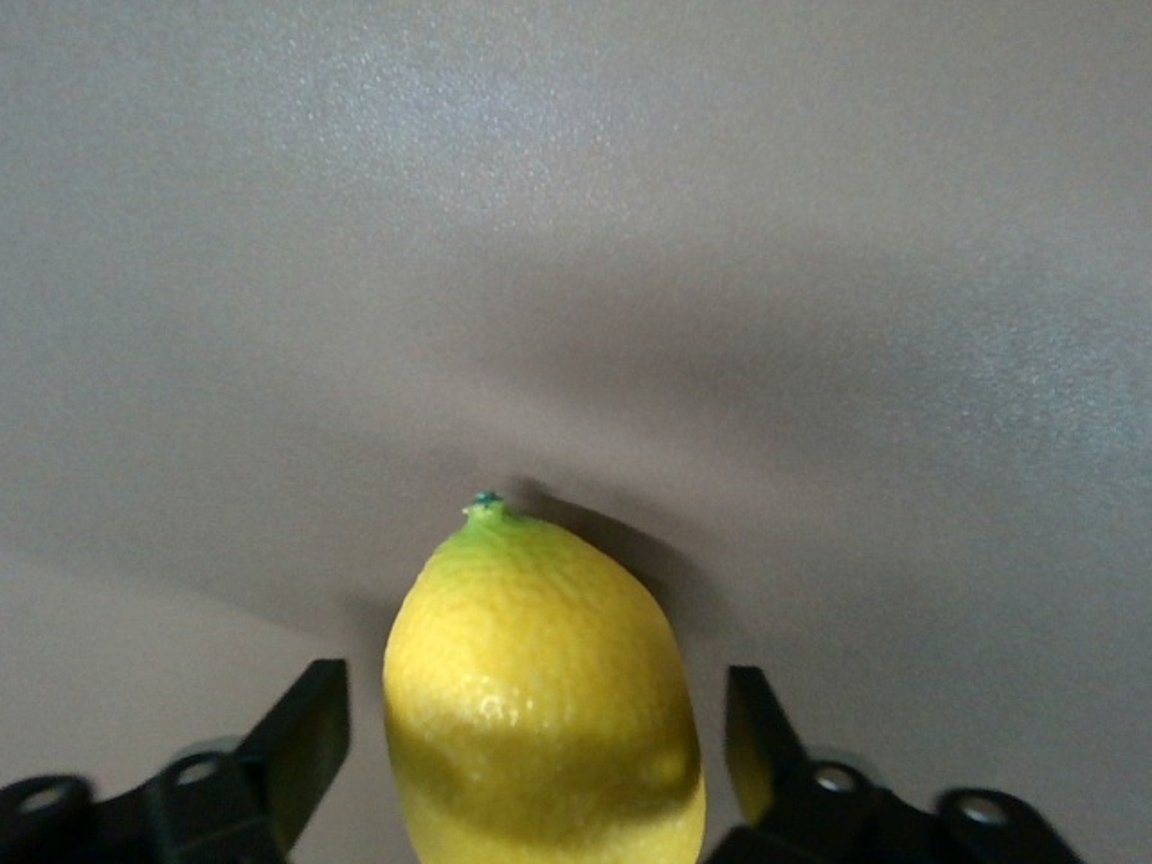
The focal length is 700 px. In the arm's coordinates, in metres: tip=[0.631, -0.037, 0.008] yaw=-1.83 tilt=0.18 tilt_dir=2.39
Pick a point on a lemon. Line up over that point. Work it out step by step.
Lemon: at (542, 728)
Where the gripper would land: (544, 676)
Error right in the picture: about 0.008 m
Error up in the picture: about 0.028 m (measured parallel to the ground, though from here the point appears below the landing spot)
Picture right, in the arm's axes = (cos(yaw), sin(yaw)) = (cos(-1.83), sin(-1.83)) = (-0.256, -0.967)
Picture up, in the arm's axes = (-sin(yaw), cos(yaw)) = (0.967, -0.256)
Move = error right * picture right + error up * picture up = 0.008 * (-0.256, -0.967) + 0.028 * (0.967, -0.256) = (0.025, -0.015) m
Target = tip + move = (0.631, -0.037) + (0.025, -0.015) = (0.656, -0.052) m
Length of the move = sqrt(0.025^2 + (-0.015)^2) = 0.029 m
Already lined up (within 0.02 m)? 0.029 >= 0.02, so no
